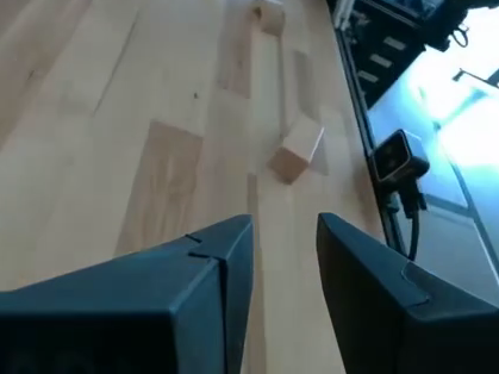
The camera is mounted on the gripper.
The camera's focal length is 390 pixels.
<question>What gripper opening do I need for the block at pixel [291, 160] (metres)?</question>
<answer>I'd put it at 0.031m.</answer>
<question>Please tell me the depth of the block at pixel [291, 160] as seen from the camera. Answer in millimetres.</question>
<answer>Looks like 343mm.</answer>
